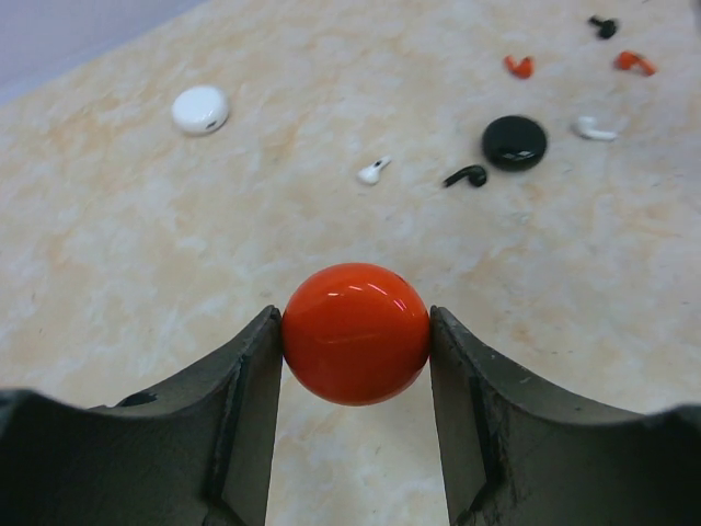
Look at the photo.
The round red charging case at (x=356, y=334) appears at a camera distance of 13.0 centimeters.
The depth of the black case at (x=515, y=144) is 31.8 centimeters.
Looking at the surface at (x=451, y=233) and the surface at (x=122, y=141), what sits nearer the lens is the surface at (x=451, y=233).
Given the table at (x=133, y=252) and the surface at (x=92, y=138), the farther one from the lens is the surface at (x=92, y=138).
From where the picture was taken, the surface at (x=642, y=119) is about 34.0 centimeters away.
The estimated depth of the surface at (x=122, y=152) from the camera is 38.0 centimeters.
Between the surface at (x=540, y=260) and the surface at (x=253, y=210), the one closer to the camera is the surface at (x=540, y=260).
